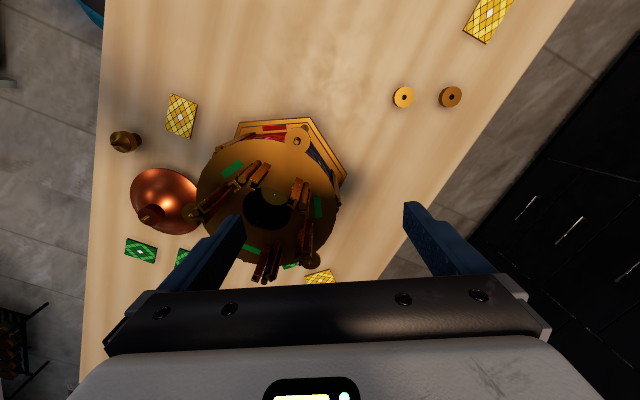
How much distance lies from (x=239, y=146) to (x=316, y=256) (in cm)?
14.5

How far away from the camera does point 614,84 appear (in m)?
0.927

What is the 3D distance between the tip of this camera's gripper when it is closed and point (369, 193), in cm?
21.6

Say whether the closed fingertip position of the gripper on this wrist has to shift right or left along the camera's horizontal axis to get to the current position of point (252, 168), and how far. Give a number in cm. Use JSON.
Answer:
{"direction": "left", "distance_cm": 6.0}

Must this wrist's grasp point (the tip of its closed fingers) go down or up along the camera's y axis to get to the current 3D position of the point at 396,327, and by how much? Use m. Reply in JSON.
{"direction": "down", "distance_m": 0.018}

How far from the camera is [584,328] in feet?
2.425

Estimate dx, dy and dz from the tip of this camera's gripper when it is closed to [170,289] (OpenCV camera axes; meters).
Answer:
(-0.061, 0.021, -0.071)

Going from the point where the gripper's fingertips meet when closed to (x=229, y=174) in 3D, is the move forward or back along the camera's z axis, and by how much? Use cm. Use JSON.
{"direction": "forward", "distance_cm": 6.7}

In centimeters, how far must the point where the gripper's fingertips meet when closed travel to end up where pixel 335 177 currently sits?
16.6

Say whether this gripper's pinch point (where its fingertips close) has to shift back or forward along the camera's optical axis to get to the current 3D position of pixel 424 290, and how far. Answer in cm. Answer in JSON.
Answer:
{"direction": "back", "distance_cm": 9.5}

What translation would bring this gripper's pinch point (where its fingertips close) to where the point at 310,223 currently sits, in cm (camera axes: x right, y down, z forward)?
(-1.2, 1.1, 8.7)

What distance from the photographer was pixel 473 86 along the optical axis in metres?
0.304

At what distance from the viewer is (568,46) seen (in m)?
0.993

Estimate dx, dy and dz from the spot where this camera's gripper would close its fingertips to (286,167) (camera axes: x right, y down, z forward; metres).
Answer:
(-0.035, -0.046, 0.064)

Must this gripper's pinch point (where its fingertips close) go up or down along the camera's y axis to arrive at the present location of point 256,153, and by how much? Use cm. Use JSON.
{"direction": "up", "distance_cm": 5.9}

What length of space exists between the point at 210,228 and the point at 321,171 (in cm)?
13.8

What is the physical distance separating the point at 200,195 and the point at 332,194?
0.136 metres

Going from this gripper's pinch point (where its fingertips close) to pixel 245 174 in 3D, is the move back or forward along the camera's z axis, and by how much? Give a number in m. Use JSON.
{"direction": "forward", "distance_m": 0.019}

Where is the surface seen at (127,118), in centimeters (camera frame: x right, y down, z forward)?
(-26.7, -11.3, 32.3)

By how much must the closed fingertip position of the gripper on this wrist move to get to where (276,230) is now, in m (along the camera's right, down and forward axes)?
(-0.050, 0.019, 0.093)
